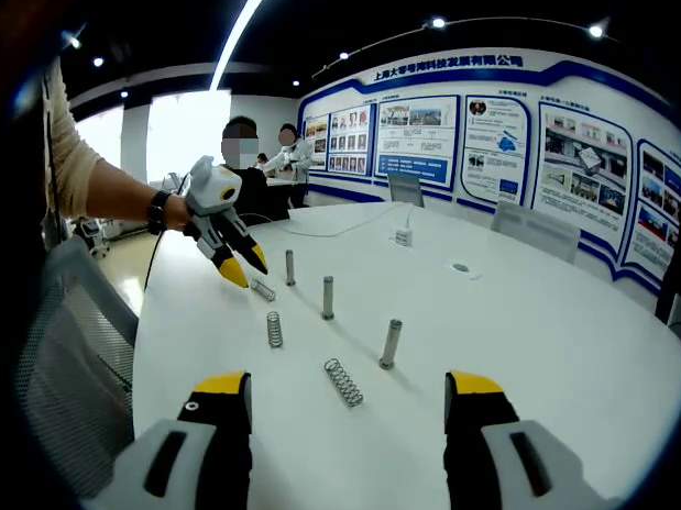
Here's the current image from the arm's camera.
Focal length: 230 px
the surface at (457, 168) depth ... 199 cm
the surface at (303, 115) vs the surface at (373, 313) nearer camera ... the surface at (373, 313)
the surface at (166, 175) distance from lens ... 325 cm
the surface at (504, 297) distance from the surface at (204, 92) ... 512 cm
